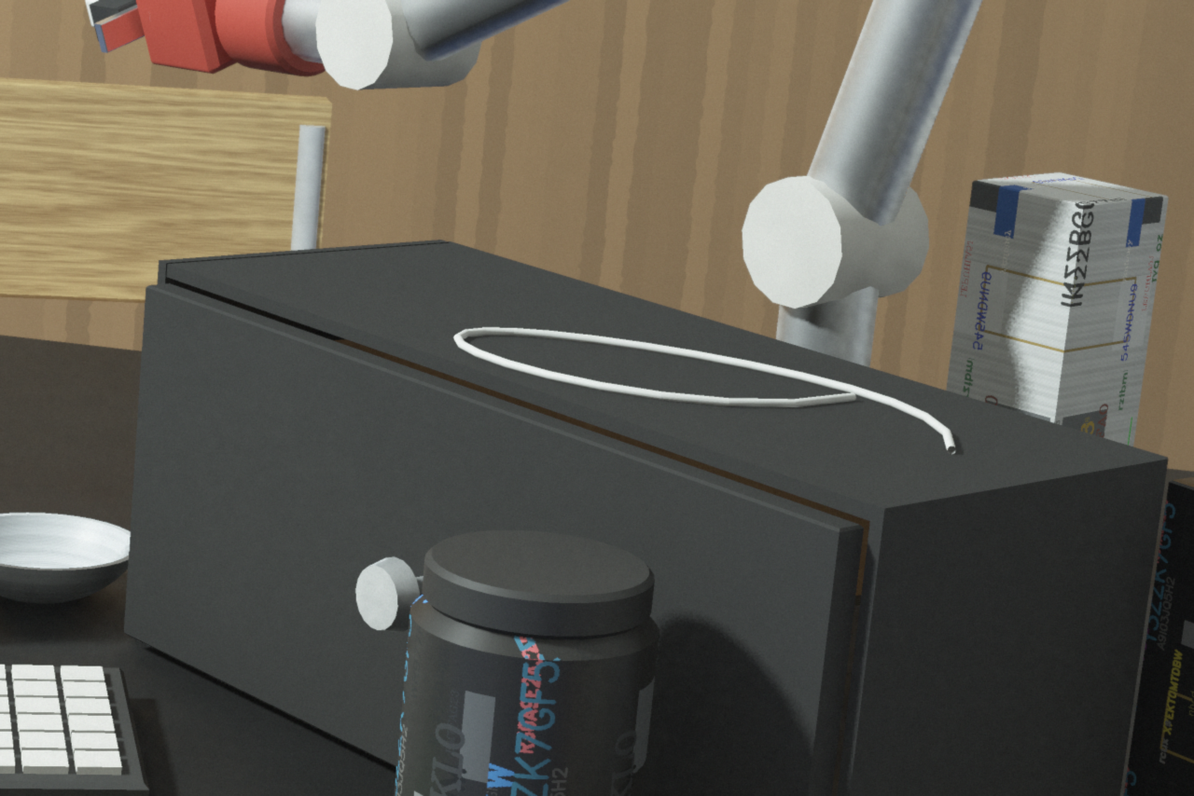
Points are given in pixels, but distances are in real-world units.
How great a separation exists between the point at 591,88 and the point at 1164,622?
3.356 meters

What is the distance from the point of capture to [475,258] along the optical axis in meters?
1.342

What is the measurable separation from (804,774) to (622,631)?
8.4 cm

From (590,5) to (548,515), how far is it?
11.020 feet

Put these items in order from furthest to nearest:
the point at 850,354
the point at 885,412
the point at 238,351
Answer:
the point at 850,354 > the point at 238,351 > the point at 885,412

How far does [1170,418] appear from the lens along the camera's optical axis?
4.789 metres

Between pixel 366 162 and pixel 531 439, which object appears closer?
pixel 531 439

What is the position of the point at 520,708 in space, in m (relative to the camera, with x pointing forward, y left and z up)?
(0.972, 0.024, -0.098)

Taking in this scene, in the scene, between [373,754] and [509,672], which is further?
[373,754]

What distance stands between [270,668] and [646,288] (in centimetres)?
332.1

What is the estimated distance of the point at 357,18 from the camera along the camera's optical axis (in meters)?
1.637

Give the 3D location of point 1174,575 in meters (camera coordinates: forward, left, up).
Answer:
(1.117, -0.210, -0.065)

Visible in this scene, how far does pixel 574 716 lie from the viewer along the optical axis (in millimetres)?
976

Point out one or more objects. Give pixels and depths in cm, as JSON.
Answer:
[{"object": "bowl", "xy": [59, 556], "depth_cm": 138.9}]

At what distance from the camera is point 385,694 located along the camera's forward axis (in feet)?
3.838

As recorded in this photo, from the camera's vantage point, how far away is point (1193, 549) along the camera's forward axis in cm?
110.9

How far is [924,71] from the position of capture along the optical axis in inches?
55.42

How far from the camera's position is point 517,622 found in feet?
3.181
